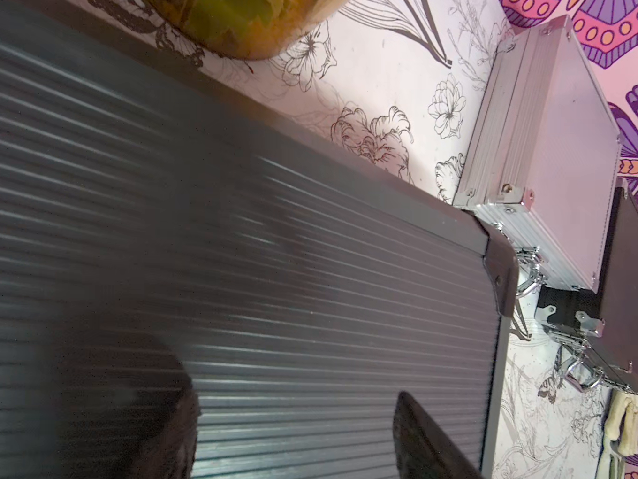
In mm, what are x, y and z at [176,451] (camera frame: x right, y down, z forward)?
(-36, 50, 79)

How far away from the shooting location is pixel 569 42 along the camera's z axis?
13.27 inches

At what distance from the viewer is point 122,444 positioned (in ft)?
0.27

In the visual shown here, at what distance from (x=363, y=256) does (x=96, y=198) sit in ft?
0.31

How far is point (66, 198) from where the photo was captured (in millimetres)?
74

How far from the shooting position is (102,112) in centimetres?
7.7

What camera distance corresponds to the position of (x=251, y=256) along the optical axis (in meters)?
0.10

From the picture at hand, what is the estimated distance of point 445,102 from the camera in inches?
12.67

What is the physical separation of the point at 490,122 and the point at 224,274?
34.4 centimetres

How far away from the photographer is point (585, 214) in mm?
368

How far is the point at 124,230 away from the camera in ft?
0.27

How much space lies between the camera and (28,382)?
0.237 ft

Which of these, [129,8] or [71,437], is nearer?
[71,437]

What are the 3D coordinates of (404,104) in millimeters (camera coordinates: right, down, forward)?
(75, -113, 286)

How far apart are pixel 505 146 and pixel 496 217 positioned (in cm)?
6.5

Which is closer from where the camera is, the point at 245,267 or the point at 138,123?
the point at 138,123

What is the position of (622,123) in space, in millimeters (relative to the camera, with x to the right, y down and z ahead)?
(433, -156, 481)

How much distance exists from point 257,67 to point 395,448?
0.684 ft

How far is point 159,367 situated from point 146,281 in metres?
0.02

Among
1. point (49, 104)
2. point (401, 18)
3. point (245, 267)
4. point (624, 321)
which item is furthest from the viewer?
point (624, 321)

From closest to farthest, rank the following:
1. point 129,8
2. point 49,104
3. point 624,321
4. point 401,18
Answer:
1. point 49,104
2. point 129,8
3. point 401,18
4. point 624,321

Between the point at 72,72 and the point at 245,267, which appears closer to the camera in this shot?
the point at 72,72

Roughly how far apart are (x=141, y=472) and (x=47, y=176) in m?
0.07
